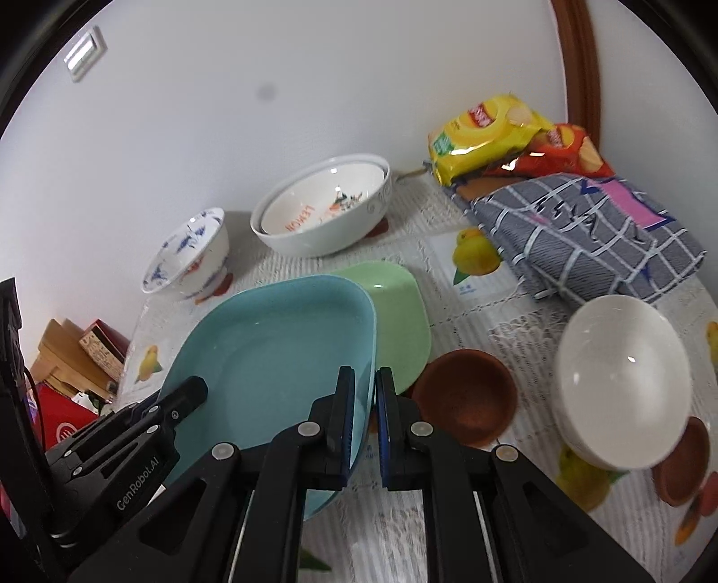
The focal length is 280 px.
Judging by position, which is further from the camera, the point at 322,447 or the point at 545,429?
the point at 545,429

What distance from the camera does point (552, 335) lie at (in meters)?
0.196

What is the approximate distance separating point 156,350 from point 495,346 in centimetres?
46.6

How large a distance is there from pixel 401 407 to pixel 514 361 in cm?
15.2

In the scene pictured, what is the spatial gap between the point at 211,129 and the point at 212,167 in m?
0.068

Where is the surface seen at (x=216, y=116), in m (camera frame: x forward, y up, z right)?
(0.310, 0.294, -0.230)

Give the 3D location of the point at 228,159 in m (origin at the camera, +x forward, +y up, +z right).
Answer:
(0.367, 0.239, -0.224)

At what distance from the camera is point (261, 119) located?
0.334 metres

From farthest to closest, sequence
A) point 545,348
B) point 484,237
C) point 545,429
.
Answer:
point 484,237 > point 545,348 > point 545,429

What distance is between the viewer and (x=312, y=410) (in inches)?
3.61

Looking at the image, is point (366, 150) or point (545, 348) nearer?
point (545, 348)

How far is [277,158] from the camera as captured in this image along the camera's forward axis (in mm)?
386

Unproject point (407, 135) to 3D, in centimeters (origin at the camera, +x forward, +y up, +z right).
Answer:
(39.0, 28.0, 7.0)

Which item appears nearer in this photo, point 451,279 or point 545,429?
point 545,429

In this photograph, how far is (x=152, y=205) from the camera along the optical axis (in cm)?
38.0

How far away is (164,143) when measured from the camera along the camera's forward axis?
1.017ft

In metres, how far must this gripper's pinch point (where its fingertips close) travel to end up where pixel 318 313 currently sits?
0.062

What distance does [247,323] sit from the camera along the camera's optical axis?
7.38 inches

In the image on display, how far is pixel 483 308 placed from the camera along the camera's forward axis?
0.236 metres

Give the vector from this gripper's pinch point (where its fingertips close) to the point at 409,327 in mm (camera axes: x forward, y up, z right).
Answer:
(93, 19, 35)

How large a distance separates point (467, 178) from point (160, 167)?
504mm

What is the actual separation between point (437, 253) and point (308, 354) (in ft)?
0.634

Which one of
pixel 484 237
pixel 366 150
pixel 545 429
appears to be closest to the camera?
pixel 545 429

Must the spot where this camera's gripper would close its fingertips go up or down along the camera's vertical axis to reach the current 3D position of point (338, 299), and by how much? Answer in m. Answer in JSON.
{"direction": "up", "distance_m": 0.040}

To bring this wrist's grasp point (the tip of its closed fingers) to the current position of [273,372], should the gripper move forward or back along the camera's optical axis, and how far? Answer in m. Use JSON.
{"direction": "forward", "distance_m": 0.035}

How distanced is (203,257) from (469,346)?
1.091 ft

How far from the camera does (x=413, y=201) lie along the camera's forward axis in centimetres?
36.7
